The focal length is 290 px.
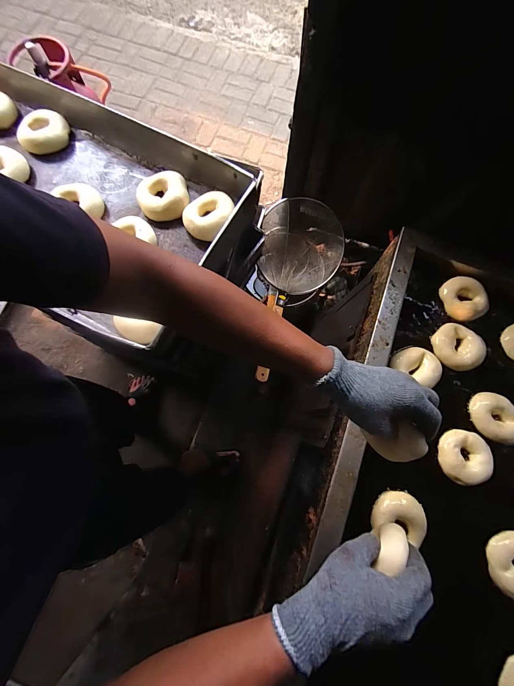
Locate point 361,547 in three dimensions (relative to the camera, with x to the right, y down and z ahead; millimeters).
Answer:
(118, 231, 328)

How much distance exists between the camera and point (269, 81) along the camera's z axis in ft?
6.459

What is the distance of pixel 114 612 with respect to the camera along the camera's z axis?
836 mm

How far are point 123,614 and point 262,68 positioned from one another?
3.087 meters

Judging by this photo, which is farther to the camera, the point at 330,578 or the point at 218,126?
the point at 218,126

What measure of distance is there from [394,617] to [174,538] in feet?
3.314

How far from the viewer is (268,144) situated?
1817 millimetres

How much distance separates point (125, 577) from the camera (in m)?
1.168

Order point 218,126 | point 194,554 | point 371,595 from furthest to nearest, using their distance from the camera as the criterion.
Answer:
1. point 218,126
2. point 194,554
3. point 371,595

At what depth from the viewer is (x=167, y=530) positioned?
1089 millimetres

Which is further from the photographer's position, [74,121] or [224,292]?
[74,121]

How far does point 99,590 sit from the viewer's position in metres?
1.137

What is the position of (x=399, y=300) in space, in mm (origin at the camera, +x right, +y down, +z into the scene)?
(287, -87, 585)

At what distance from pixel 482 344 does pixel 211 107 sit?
2.292 m

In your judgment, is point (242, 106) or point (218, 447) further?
point (242, 106)

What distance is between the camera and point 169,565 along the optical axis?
102.4 cm

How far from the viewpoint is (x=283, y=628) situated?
28.5 centimetres

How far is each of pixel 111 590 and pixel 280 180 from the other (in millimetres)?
2174

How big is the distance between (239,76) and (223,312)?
2620mm

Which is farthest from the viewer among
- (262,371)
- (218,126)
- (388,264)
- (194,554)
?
(218,126)

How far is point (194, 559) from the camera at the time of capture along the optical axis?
3.311ft

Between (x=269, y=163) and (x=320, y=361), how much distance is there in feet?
6.215

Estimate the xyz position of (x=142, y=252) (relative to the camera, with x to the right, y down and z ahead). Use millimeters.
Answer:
(-105, -83, 265)
